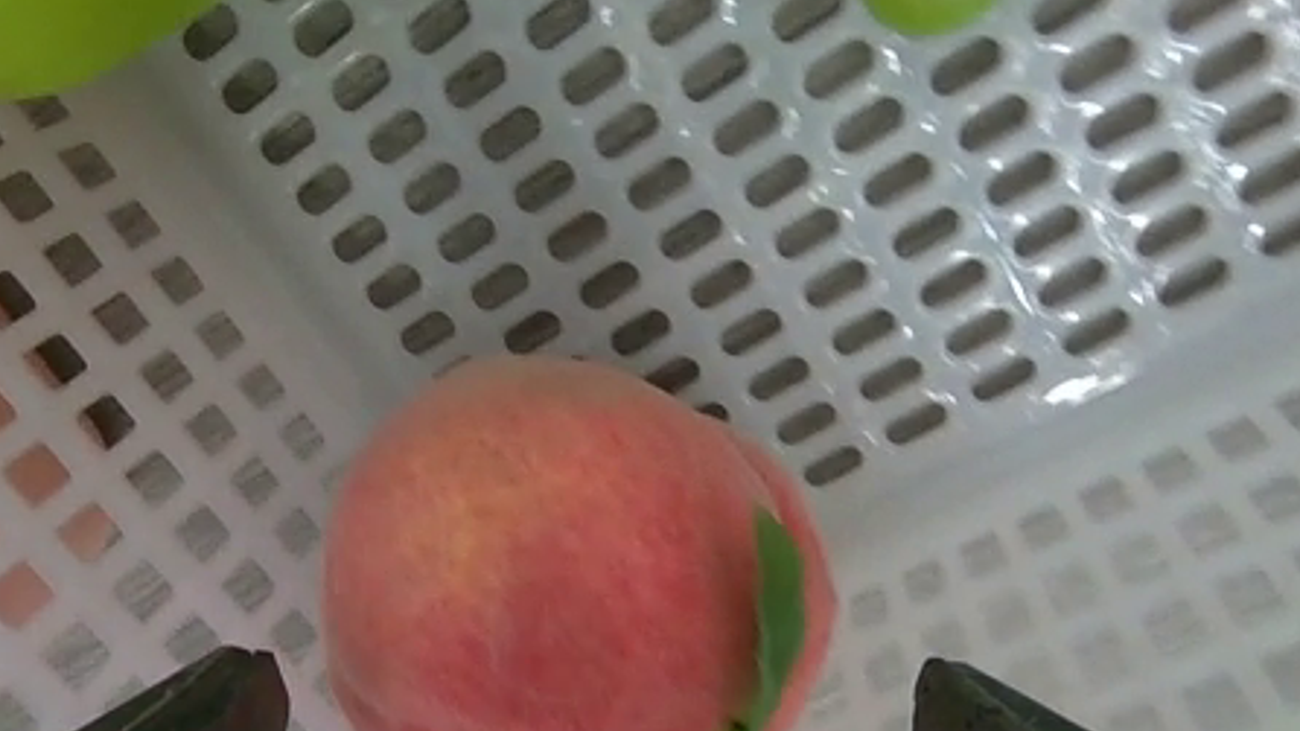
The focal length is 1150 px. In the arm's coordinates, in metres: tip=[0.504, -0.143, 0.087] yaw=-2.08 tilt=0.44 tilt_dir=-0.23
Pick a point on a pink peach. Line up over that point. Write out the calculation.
Pink peach: pixel (569, 613)
Going straight down, the gripper lands at: (594, 670)
Error right in the image ≈ -0.001 m
Error up in the image ≈ 0.014 m
Image right, in the arm's axes = (cos(yaw), sin(yaw)) = (cos(-2.08), sin(-2.08)) = (-0.487, -0.873)
Image up, in the arm's axes = (-sin(yaw), cos(yaw)) = (0.873, -0.487)
Move = error right × image right + error up × image up = -0.001 × (-0.487, -0.873) + 0.014 × (0.873, -0.487) = (0.013, -0.006) m
New position = tip + move = (0.504, -0.143) + (0.013, -0.006) = (0.517, -0.149) m
Length of the move = √(0.013² + (-0.006)²) = 0.014 m
Lined up to begin with (within 0.02 m)? 0.014 < 0.02, so yes
